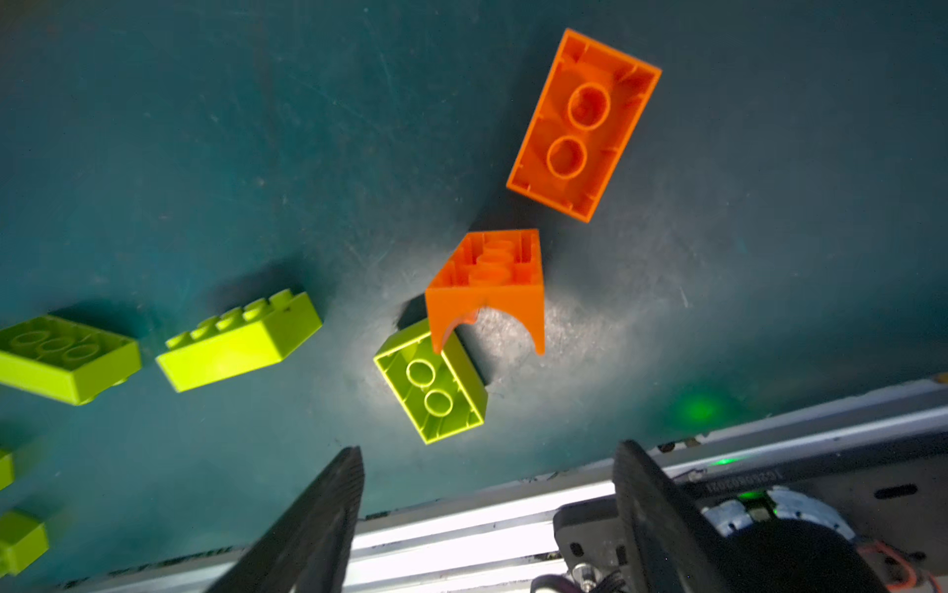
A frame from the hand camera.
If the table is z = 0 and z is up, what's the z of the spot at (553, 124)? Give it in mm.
~18 millimetres
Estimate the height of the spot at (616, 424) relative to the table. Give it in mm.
~0 millimetres
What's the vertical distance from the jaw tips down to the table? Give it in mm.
~73 millimetres
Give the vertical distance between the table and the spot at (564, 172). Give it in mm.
~18 millimetres
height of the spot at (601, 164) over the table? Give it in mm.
~19 millimetres
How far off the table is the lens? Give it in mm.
~145 millimetres
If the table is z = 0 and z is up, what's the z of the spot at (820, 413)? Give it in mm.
~0 millimetres
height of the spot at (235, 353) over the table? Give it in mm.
~32 millimetres
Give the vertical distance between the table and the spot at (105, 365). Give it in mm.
~16 millimetres
